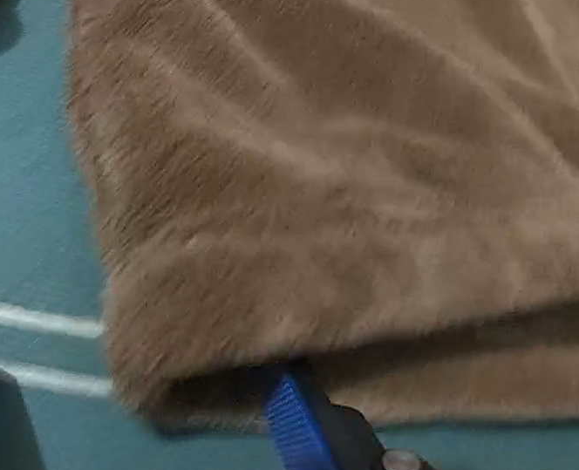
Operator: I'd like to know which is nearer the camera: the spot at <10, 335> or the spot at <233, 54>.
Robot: the spot at <10, 335>
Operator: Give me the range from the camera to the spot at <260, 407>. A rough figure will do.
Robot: approx. 0.12 meters
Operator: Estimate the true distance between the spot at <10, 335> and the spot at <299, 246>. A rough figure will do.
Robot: approx. 0.07 meters
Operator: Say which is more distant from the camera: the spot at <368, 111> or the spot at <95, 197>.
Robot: the spot at <368, 111>
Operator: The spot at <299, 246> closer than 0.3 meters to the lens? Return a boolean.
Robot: true
